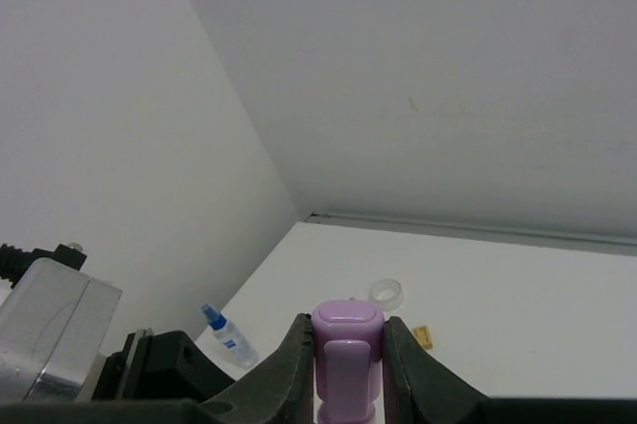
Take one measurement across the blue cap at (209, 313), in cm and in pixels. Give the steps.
Physical size ≈ 4.1 cm
Edges: (202, 306), (222, 327)
Size in the image = √((222 - 202)² + (327 - 306)²) = 29 px
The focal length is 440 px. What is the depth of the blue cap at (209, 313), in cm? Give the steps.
Distance from the camera = focal length × physical size / size in the image = 440 × 4.1 / 29 = 62.2 cm
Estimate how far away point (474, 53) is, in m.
0.58
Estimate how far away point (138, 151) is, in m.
0.72
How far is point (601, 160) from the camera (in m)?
0.59
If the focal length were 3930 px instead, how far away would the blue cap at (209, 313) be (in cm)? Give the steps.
Distance from the camera = focal length × physical size / size in the image = 3930 × 4.1 / 29 = 555.6 cm
